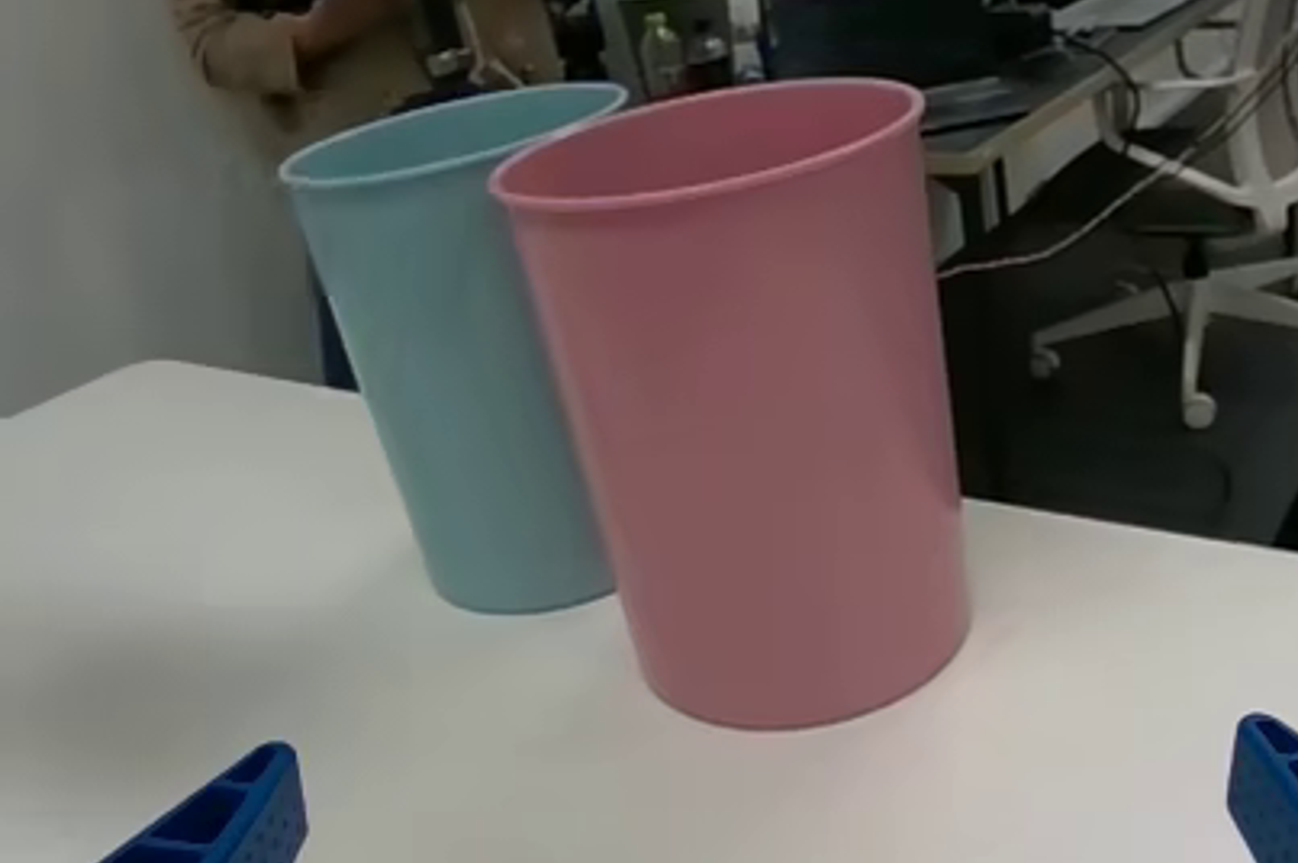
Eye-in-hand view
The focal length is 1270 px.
Any idea how wide the pink bin at (748, 359) is? (in inches) Just the number. 5.5
Estimate depth: the bottle at (661, 66). (in inches) Just the number. 64.3
What's the distance between the light blue bin at (433, 304) and the pink bin at (748, 359)? (in inches) Just the number. 6.9
How long is the pink bin at (748, 359) in reality? (in inches) Just the number. 10.5
